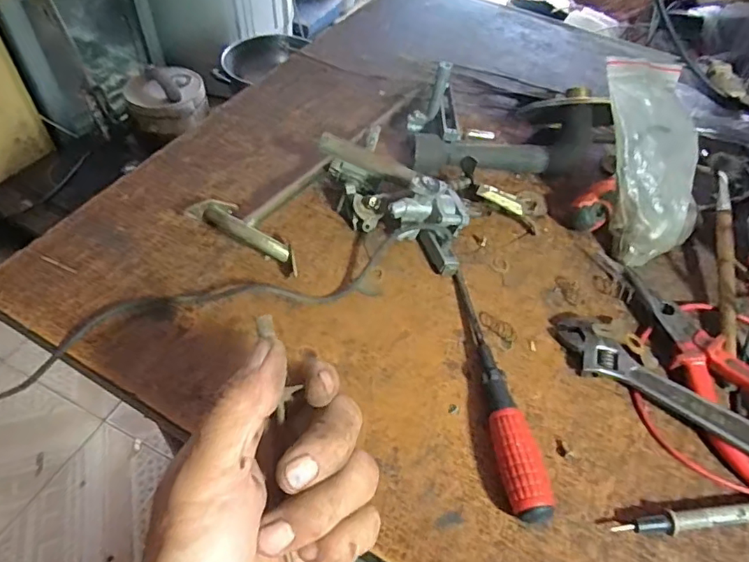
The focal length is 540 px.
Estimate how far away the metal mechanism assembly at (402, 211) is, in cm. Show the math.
Opposite edges: (319, 141), (468, 224)
True size parallel to the image plane ≈ 12.4 cm
Size in the image = √((468 − 319)² + (224 − 141)²) = 171 px
Depth = focal length × true size ÷ size in the image = 540 × 12.4 ÷ 171 = 39.2 cm
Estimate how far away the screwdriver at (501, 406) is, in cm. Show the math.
Opposite edges: (458, 271), (536, 521)
True size parallel to the image plane ≈ 15.7 cm
Size in the image = √((536 − 458)² + (521 − 271)²) = 262 px
Depth = focal length × true size ÷ size in the image = 540 × 15.7 ÷ 262 = 32.4 cm
